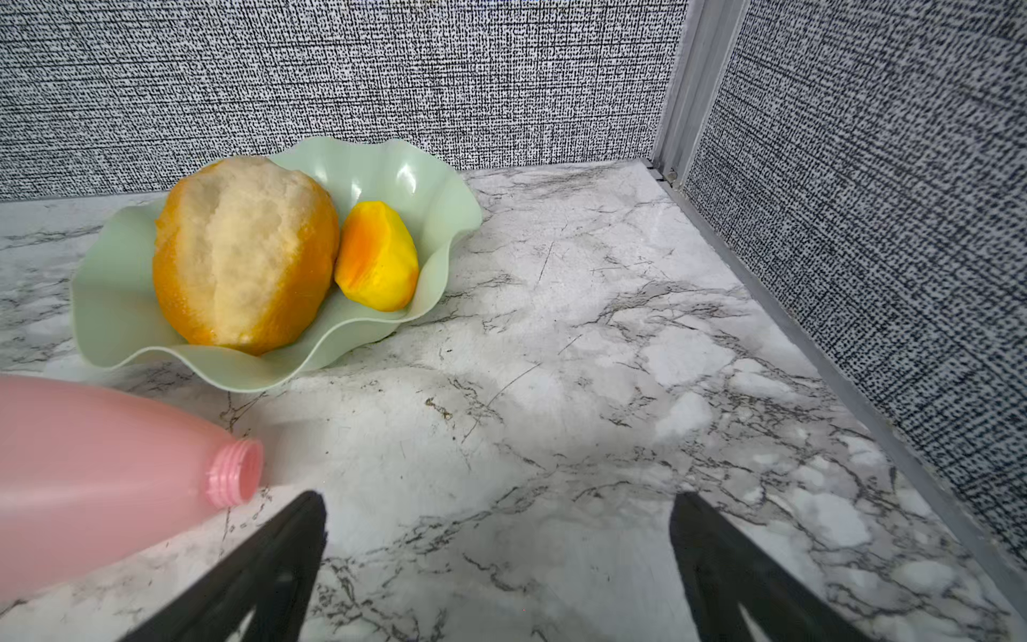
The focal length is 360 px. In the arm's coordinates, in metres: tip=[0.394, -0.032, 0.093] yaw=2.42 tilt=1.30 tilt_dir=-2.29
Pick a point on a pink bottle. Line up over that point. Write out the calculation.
Pink bottle: pixel (115, 469)
Going straight down, the gripper lands at: (506, 592)
Error right in the image ≈ -0.147 m
Error up in the image ≈ 0.026 m
Image right, in the arm's axes = (cos(yaw), sin(yaw)) = (cos(2.42), sin(2.42)) = (-0.751, 0.661)
Image up, in the arm's axes = (-sin(yaw), cos(yaw)) = (-0.661, -0.751)
Move = error right × image right + error up × image up = -0.147 × (-0.751, 0.661) + 0.026 × (-0.661, -0.751) = (0.093, -0.117) m
Target = tip + move = (0.394, -0.032) + (0.093, -0.117) = (0.487, -0.149) m
Length of the move = √(0.093² + (-0.117)²) = 0.149 m
Lined up already (within 0.02 m)? 0.149 ≥ 0.02, so no
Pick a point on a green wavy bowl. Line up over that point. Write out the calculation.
Green wavy bowl: pixel (123, 330)
Going straight down, the gripper lands at: (506, 592)
Error right in the image ≈ -0.186 m
Error up in the image ≈ 0.087 m
Image right, in the arm's axes = (cos(yaw), sin(yaw)) = (cos(2.42), sin(2.42)) = (-0.751, 0.661)
Image up, in the arm's axes = (-sin(yaw), cos(yaw)) = (-0.661, -0.751)
Move = error right × image right + error up × image up = -0.186 × (-0.751, 0.661) + 0.087 × (-0.661, -0.751) = (0.082, -0.188) m
Target = tip + move = (0.394, -0.032) + (0.082, -0.188) = (0.476, -0.220) m
Length of the move = √(0.082² + (-0.188)²) = 0.205 m
Lined up already (within 0.02 m)? 0.205 ≥ 0.02, so no
